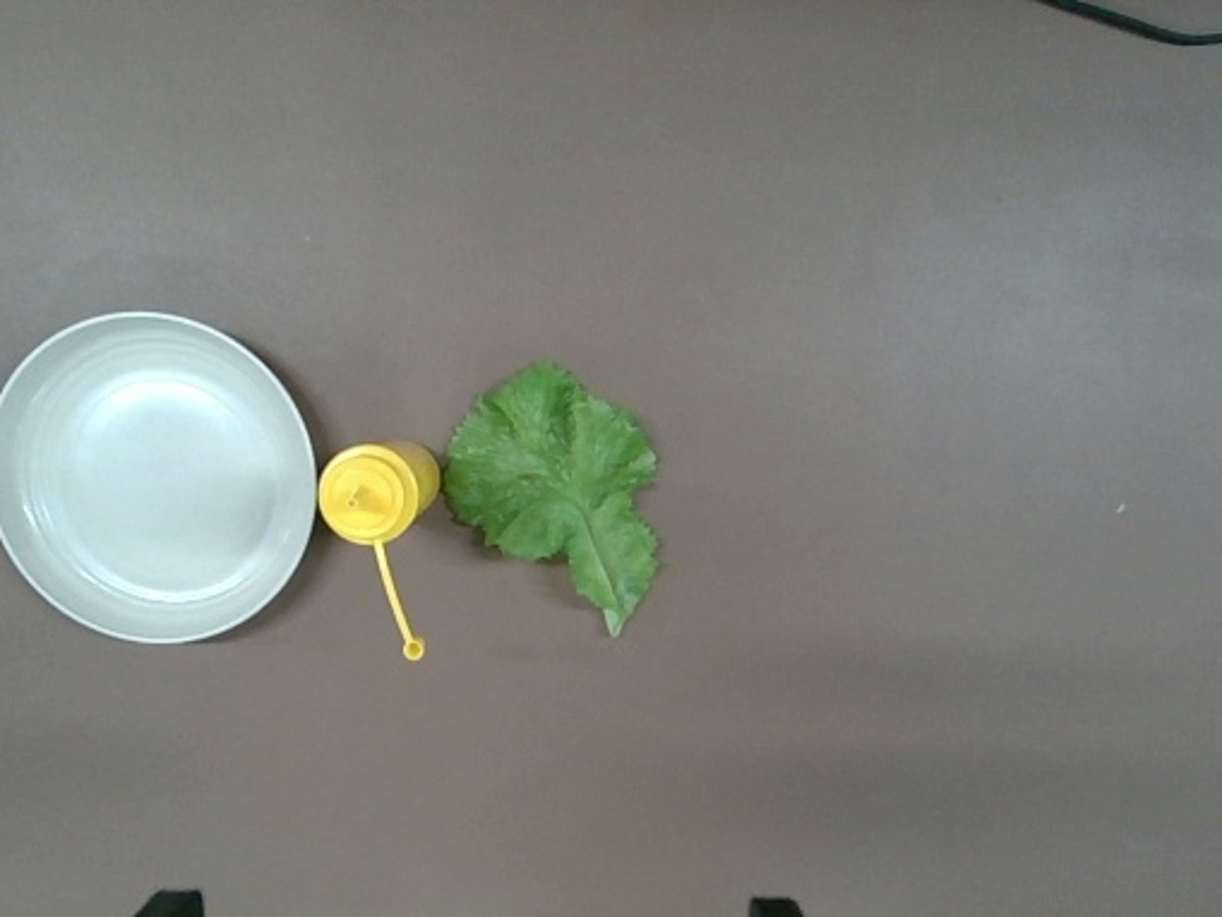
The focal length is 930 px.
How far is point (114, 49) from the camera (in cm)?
53.3
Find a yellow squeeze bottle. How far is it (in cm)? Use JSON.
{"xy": [378, 490], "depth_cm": 42.8}
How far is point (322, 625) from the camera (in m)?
0.60
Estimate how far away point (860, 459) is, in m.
0.58
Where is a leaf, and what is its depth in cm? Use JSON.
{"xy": [548, 466], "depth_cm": 56.9}
